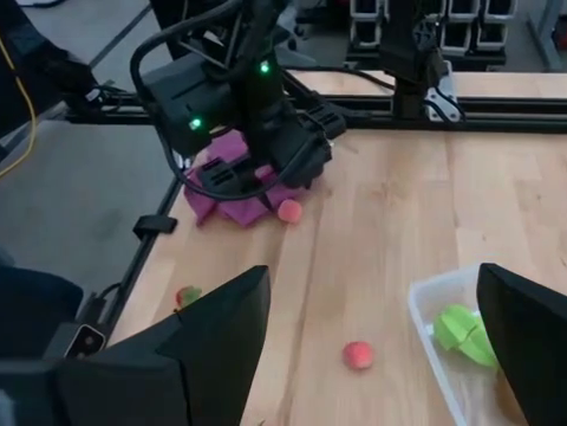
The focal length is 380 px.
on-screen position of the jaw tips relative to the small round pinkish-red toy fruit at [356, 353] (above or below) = Above.
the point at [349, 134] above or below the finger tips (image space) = Above.
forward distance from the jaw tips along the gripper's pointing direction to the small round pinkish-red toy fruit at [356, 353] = 234 mm.
